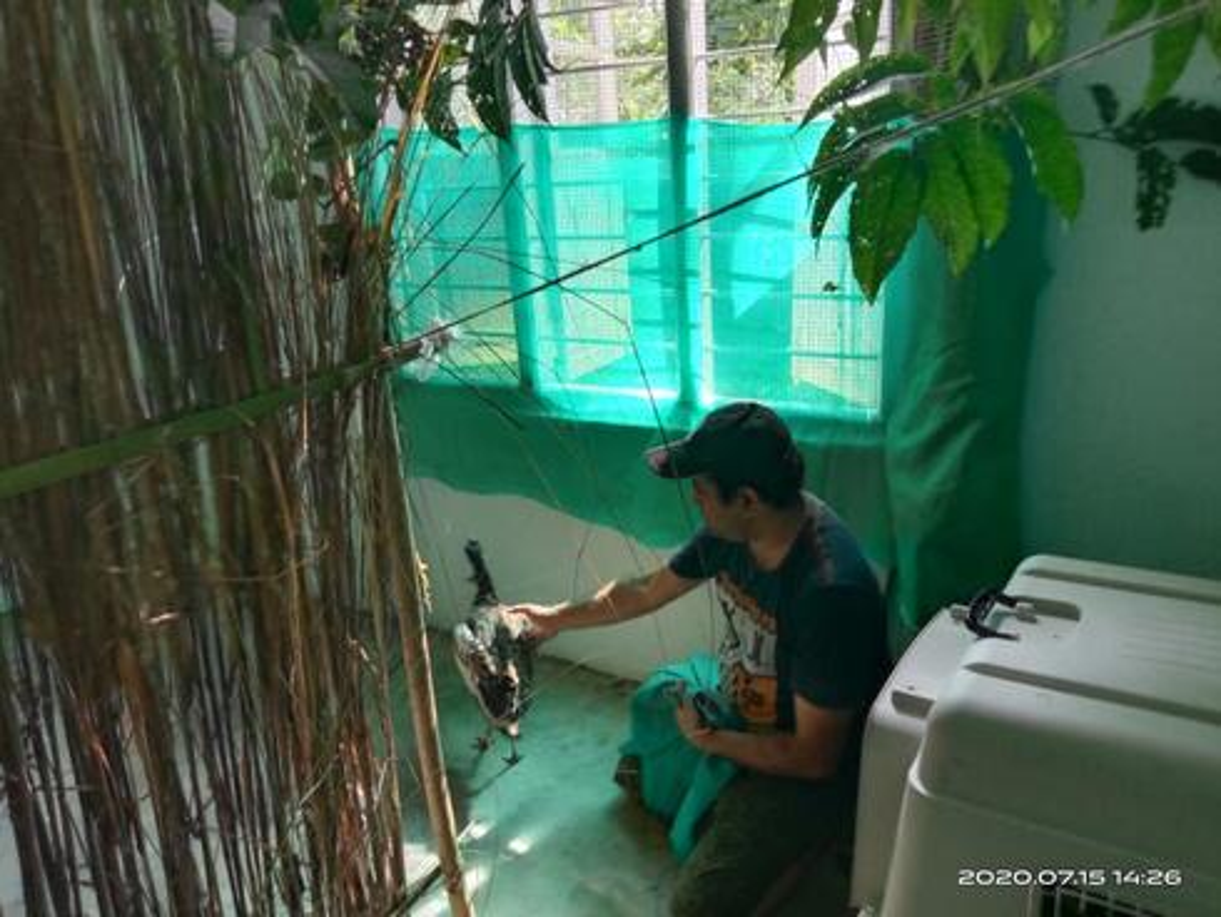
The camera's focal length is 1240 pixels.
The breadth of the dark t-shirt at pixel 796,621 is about 1.8 ft.
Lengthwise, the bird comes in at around 1.7 ft.
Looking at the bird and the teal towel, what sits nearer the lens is the bird.
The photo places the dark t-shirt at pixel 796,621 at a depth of 9.3 ft.
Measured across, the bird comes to 0.6 ft.
